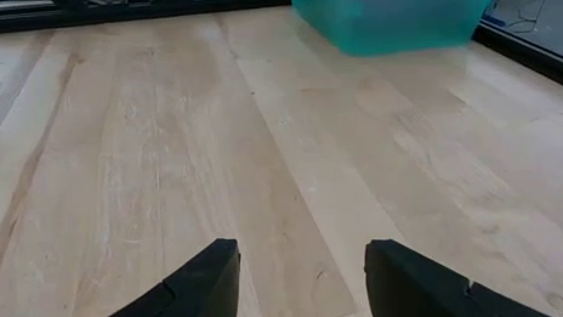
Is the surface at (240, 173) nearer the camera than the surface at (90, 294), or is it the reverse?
surface at (90, 294)

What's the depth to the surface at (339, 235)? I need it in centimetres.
24.0

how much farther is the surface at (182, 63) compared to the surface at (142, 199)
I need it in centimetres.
20.4

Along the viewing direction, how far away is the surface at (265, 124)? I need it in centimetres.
35.2

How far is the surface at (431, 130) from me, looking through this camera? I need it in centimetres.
34.2

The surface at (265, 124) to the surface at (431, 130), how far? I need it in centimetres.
14.1

